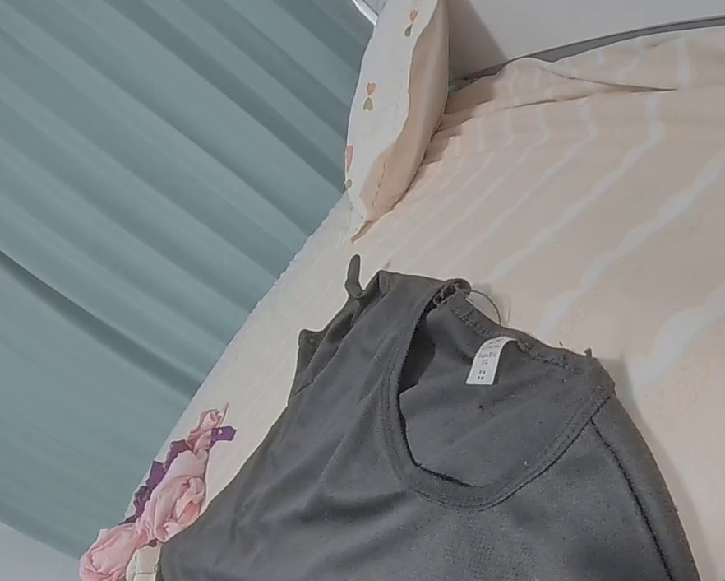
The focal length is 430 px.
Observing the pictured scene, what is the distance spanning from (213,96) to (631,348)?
1.712 metres

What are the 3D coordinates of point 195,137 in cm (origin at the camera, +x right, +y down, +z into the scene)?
(-62.5, -55.9, 159.8)

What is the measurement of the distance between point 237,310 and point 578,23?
1.673 metres

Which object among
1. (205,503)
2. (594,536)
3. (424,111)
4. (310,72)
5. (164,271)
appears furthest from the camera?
(164,271)

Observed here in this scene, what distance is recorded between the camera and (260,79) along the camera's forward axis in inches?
60.98

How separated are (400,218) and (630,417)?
0.478 m

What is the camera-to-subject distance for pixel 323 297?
66.0 cm

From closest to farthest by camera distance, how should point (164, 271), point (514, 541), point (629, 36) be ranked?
point (514, 541), point (629, 36), point (164, 271)

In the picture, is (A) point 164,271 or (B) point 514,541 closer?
(B) point 514,541

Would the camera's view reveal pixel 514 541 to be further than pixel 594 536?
Yes

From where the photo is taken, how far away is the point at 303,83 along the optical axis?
1.562 meters

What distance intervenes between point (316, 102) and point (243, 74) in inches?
10.94

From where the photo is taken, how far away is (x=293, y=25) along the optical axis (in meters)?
1.491

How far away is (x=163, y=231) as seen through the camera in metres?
1.711

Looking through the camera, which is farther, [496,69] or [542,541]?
[496,69]

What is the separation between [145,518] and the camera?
0.668 metres

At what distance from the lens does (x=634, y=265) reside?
17.6 centimetres

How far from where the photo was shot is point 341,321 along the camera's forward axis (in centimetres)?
41.7

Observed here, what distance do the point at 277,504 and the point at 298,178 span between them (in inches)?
57.92

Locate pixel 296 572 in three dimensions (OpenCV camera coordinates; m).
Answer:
(-0.055, 0.179, 0.252)

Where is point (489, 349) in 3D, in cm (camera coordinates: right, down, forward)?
(6.3, 2.9, 20.9)

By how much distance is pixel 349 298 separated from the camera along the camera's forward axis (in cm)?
42.7

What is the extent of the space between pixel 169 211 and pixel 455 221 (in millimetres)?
1534
